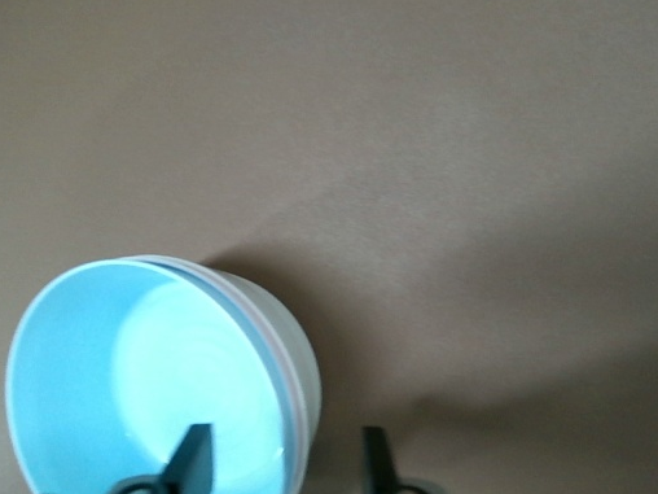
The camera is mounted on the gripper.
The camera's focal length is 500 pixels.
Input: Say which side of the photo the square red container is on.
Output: There is no square red container; the nested containers in view are round, and the innermost is light blue.
Input: How far away does the spot at (302,384) sit from the point where this was shot?
Output: It's roughly 0.183 m from the lens.
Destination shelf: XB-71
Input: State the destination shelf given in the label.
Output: Shelf XB-71
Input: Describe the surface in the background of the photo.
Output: It is a plain, greyish-brown surface with soft shadows across it.
Input: Which is nearer to us in this shot, point (555,205) or the blue bowl at (150,397)?
Output: I'd say point (555,205).
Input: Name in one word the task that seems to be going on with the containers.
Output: Stacking
Input: Looking at this photo, would you say point (564,368) is nearer to the camera than point (12,292)?
Output: yes
